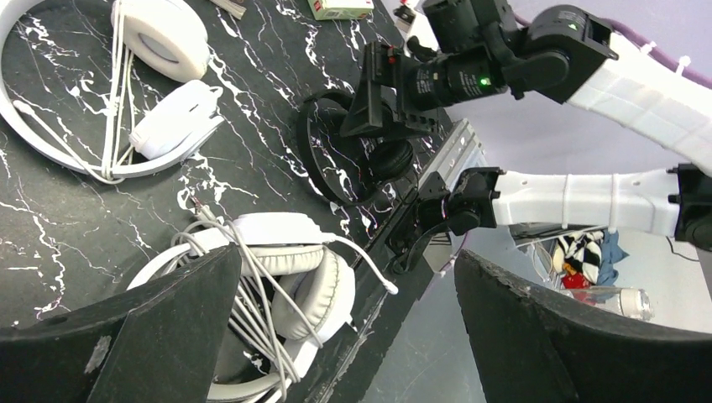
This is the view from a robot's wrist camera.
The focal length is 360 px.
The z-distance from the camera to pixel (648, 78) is 12.4 inches.
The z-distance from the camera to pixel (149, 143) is 12.3 inches.
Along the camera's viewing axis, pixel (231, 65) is 17.4 inches out.
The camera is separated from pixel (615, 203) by 16.5 inches.
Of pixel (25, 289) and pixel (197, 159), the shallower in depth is pixel (25, 289).
